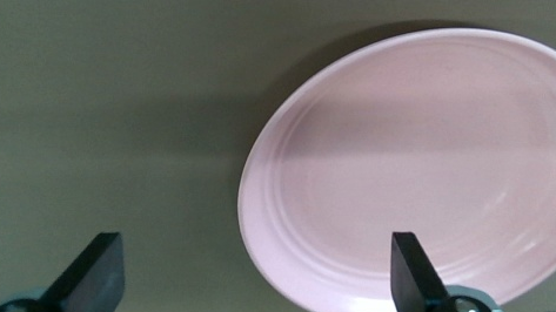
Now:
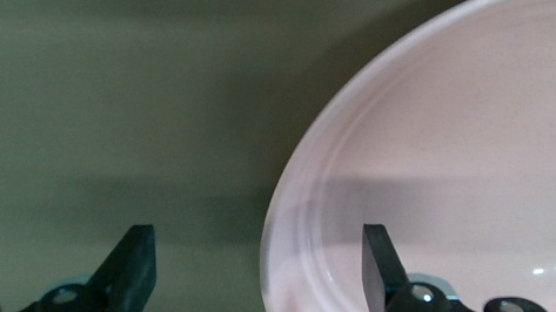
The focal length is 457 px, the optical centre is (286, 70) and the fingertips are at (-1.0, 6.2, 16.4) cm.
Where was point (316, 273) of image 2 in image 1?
[277, 217]
